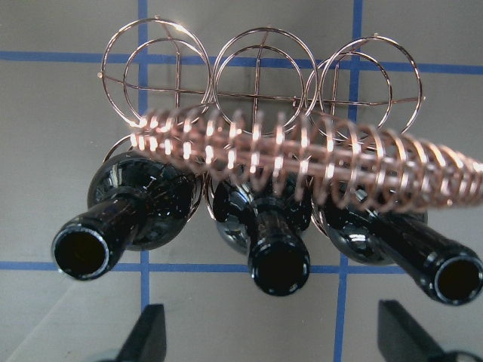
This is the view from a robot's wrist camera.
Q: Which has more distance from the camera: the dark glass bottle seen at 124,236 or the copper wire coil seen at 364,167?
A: The dark glass bottle is more distant.
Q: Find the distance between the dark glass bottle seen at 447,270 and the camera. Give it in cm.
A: Depth: 15.7 cm.
